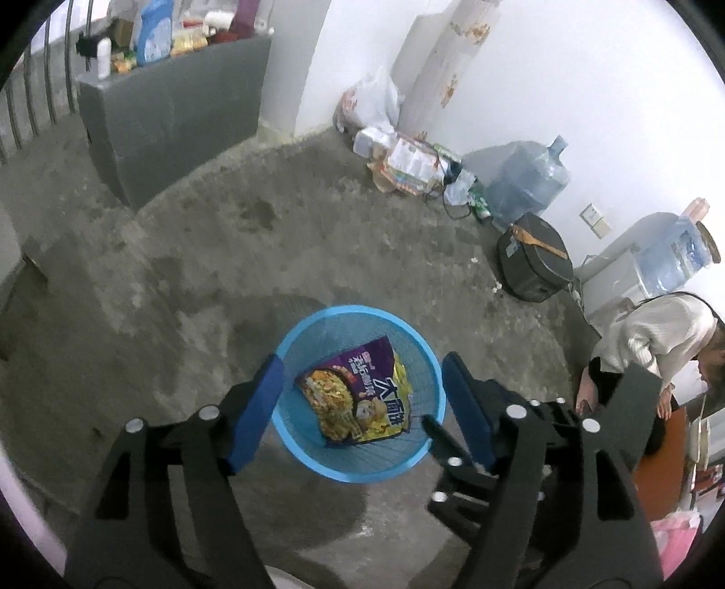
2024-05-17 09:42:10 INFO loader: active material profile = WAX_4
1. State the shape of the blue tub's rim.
The rim of the blue tub is round.
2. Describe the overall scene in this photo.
A two-fingered gripper reaches over a bare, stained concrete floor toward a round tub holding a colourful packet. Water bottles, a dark case and assorted clutter sit along the white walls, and a person is partly visible at the right edge. A low grey ledge with various items on it is at the upper left.
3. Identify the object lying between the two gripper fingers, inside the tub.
It is a shiny purple packet with pictures and lettering on it.
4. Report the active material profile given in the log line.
WAX_4
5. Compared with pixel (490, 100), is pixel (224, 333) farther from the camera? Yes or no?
no
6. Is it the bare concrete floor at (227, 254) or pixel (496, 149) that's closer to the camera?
the bare concrete floor at (227, 254)
